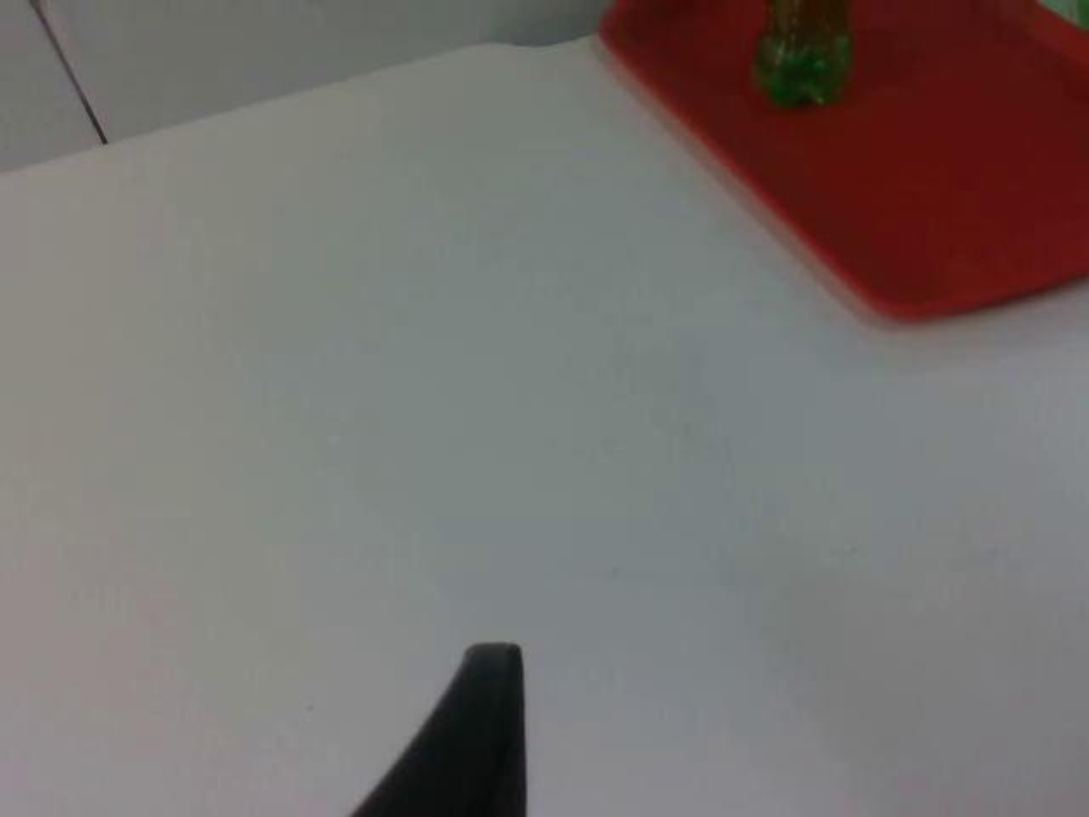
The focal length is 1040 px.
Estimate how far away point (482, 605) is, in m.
0.449
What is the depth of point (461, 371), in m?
0.539
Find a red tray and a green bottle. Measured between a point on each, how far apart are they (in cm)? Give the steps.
Red tray: at (936, 186), depth ≈ 59.5 cm
Green bottle: at (803, 46), depth ≈ 62.8 cm
Difference in the image plane ≈ 11.3 cm
Depth difference = 62.8 − 59.5 = 3.3 cm
Straight-line distance = √(difference in the image plane² + depth difference²) = √(11.3² + 3.3²) = 11.8 cm
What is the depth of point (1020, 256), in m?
0.553
